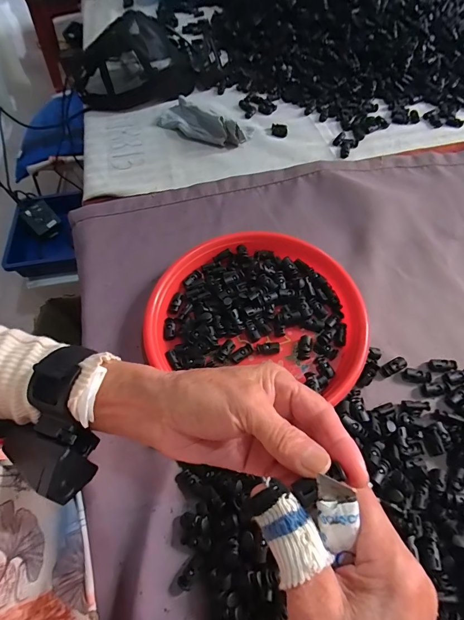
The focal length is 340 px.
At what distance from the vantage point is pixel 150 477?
0.339 metres

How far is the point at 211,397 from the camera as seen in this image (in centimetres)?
18.9

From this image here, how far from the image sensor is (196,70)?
0.677 meters

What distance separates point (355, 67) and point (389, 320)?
541 millimetres

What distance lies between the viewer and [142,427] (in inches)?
8.41

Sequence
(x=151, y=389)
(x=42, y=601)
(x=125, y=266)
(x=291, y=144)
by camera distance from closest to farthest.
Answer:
(x=151, y=389) → (x=42, y=601) → (x=125, y=266) → (x=291, y=144)

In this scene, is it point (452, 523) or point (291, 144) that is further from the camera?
point (291, 144)

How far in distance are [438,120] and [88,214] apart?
632mm

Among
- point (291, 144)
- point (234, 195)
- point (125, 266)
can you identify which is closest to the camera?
point (125, 266)

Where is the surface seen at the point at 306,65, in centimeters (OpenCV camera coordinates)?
(14.8, -48.8, 67.2)

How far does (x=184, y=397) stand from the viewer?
0.194m

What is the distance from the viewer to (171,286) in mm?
436

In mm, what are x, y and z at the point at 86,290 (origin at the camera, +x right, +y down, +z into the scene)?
(-196, -27, 455)

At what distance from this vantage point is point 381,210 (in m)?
0.489

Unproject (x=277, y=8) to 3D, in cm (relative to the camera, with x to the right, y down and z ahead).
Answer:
(9.7, -64.2, 71.7)

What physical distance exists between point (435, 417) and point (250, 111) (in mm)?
596

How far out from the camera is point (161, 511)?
12.65 inches

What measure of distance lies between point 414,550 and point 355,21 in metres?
0.857

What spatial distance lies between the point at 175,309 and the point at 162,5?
0.958 m

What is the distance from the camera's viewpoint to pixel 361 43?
0.655 m

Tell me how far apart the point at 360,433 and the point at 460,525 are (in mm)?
115

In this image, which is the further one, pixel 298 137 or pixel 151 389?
pixel 298 137

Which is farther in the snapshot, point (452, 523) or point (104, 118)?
point (104, 118)
